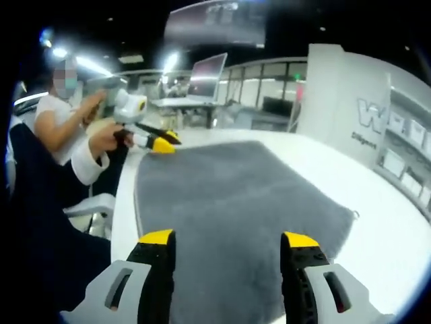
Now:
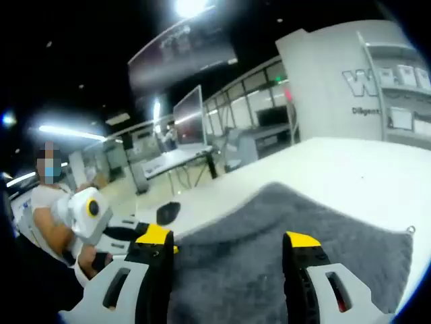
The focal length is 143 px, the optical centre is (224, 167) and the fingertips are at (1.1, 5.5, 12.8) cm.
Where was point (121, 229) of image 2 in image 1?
[145, 126]
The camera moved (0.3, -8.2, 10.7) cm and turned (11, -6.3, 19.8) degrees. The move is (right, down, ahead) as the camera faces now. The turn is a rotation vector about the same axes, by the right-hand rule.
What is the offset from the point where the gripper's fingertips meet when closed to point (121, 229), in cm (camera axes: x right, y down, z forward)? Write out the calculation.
Match in image 1: (145, 126)
Lens distortion: too large to triangulate
Depth by eye ≈ 16.6 cm
Right of the camera ≈ -16.2 cm
Down from the camera ≈ 9.7 cm
Offset = (right, down, depth) - fingertips = (-16.2, 9.7, 16.6) - (1.1, 5.5, 12.8) = (-17.3, 4.2, 3.8) cm
Would closing now pinch that exact spot? no
